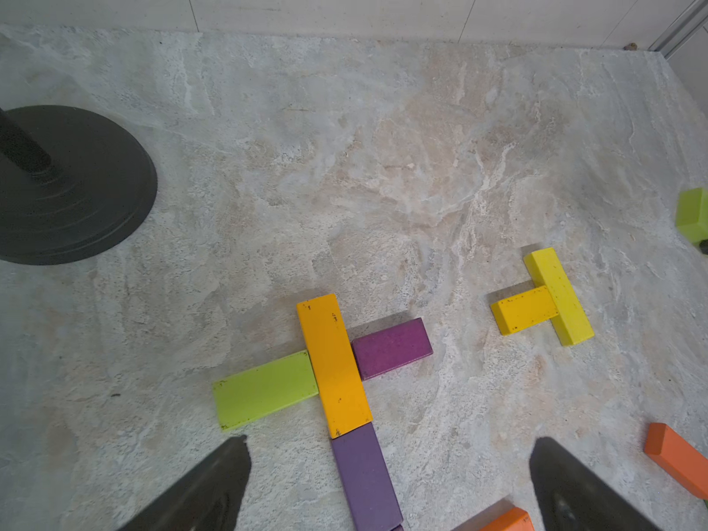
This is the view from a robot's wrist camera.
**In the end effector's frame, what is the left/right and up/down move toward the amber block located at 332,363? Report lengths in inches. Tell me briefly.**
Move 1.6 in left and 2.1 in down.

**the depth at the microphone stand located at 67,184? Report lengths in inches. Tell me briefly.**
Roughly 7.8 in.

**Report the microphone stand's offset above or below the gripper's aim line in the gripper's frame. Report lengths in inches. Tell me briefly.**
Roughly 2.0 in up.

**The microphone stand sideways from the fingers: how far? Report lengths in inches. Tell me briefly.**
Estimate: 8.5 in left.

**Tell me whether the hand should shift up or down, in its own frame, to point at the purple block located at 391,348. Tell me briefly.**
Move the gripper down.

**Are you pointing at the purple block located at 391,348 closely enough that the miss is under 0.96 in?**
No.

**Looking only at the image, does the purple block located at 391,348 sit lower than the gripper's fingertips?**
No.

